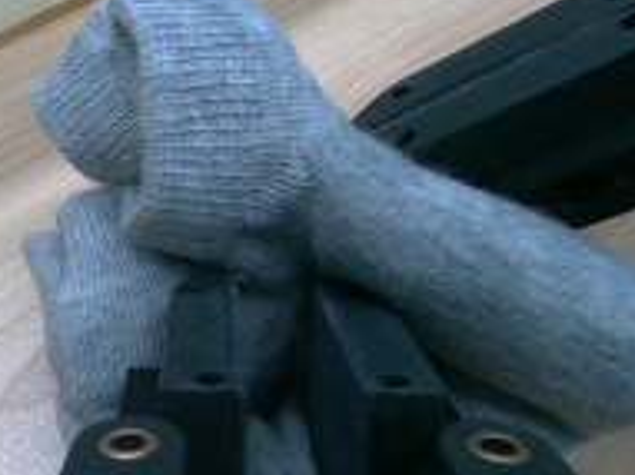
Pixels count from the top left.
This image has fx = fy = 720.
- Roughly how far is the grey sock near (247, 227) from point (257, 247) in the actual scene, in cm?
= 0.4
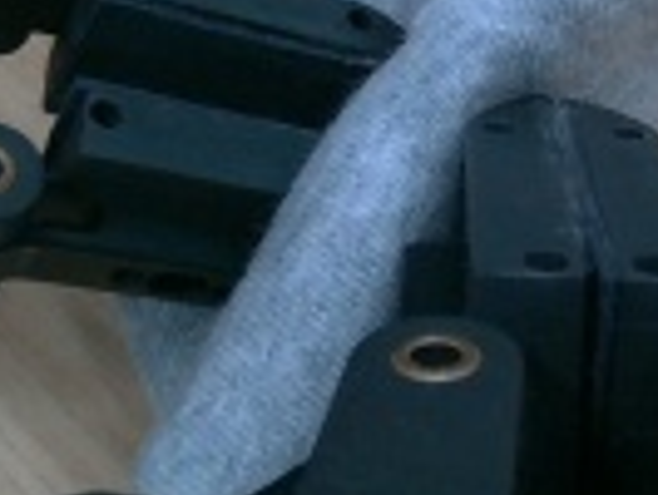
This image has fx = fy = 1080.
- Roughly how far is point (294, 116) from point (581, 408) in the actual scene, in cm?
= 5.8
